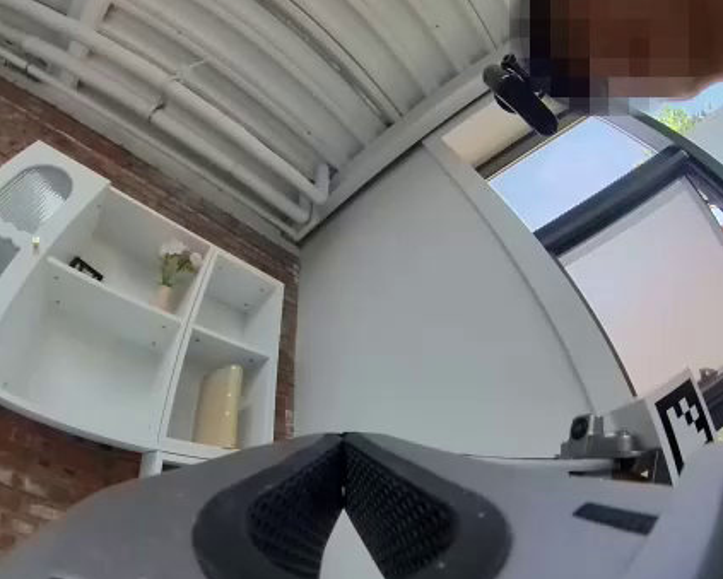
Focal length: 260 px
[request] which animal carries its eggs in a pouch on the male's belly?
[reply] The seahorse does, with the male carrying the eggs until they hatch.
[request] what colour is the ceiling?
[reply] White
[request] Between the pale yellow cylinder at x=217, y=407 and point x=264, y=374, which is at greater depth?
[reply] It would be point x=264, y=374.
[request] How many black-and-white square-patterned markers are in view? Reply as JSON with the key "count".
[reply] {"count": 1}
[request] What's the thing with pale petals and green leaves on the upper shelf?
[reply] It's a small bunch of flowers in a vase.
